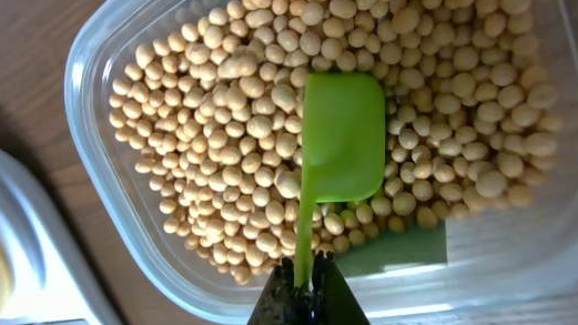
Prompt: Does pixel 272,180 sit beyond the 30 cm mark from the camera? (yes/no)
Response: no

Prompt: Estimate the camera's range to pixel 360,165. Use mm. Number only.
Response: 106

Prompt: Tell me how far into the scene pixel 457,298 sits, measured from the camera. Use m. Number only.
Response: 0.098

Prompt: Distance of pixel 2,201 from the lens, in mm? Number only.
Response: 244

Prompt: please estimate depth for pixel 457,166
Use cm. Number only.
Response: 11.0

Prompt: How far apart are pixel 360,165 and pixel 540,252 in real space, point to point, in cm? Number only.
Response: 5.2

